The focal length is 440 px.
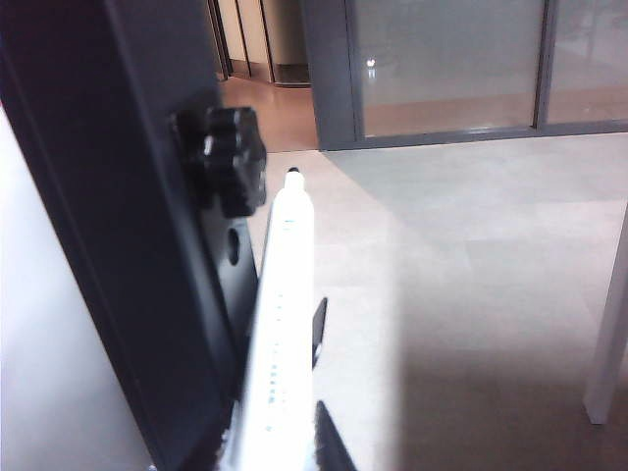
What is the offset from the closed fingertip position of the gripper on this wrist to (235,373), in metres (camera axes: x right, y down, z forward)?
(-0.012, -0.002, 0.018)

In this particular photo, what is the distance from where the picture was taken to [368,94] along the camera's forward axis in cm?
264.2

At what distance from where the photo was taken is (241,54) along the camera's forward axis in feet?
13.855

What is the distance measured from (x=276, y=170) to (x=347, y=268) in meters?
1.157

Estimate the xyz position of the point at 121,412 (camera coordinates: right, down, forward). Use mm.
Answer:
(-65, 59, 147)

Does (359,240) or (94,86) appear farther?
(359,240)

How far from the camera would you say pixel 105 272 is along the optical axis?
10.1 cm

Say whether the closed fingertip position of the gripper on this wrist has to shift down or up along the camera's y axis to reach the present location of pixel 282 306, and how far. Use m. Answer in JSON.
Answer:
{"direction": "up", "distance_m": 0.019}

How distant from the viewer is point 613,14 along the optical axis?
233.9 centimetres

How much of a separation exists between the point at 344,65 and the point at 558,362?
193.9 cm

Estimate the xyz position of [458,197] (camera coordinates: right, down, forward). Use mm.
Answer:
(664, -174, 2132)

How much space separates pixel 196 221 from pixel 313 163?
8.733ft

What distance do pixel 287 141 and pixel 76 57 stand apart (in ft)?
9.762

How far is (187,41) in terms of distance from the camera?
0.280ft

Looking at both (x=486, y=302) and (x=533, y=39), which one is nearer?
(x=486, y=302)

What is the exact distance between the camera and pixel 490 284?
1.544 metres

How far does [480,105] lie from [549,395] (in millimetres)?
1921

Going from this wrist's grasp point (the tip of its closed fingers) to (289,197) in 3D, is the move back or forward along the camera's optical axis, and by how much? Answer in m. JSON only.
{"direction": "forward", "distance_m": 0.054}

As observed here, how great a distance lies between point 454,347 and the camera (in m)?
1.308

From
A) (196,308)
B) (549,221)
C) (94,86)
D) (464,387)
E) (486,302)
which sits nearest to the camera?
(94,86)

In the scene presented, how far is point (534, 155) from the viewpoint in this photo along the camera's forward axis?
249.3cm

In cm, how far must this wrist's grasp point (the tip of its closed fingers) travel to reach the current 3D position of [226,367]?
2.1

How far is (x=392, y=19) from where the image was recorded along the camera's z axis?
8.023 ft

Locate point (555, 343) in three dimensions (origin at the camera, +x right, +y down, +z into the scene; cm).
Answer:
(67.5, 31.4, 128.1)

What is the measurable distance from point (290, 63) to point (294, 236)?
12.673 ft

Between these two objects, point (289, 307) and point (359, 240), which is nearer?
point (289, 307)

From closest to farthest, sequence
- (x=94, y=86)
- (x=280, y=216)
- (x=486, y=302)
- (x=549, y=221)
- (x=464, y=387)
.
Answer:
(x=94, y=86) → (x=280, y=216) → (x=464, y=387) → (x=486, y=302) → (x=549, y=221)
